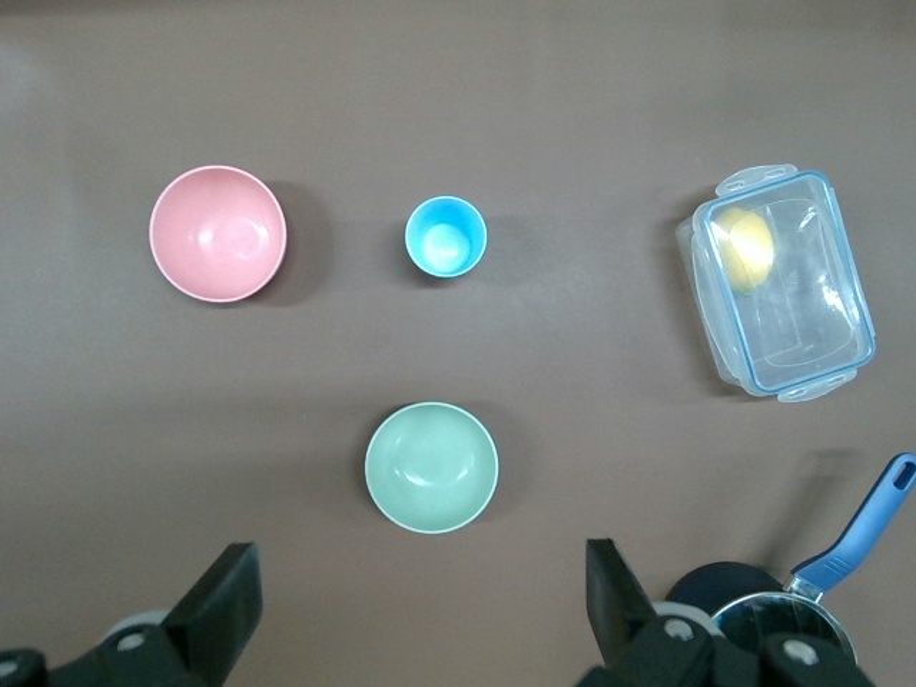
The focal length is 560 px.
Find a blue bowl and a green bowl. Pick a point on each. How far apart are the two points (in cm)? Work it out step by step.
Blue bowl: at (447, 229), depth: about 58.8 cm
Green bowl: at (431, 457), depth: about 61.0 cm
Gap across the image: about 24.6 cm
Depth gap = 61.0 - 58.8 = 2.2 cm
Straight-line distance = sqrt(gap across the image^2 + depth gap^2) = sqrt(24.6^2 + 2.2^2) = 24.7 cm
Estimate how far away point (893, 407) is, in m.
0.619
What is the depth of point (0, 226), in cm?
59.5
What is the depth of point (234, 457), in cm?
61.0
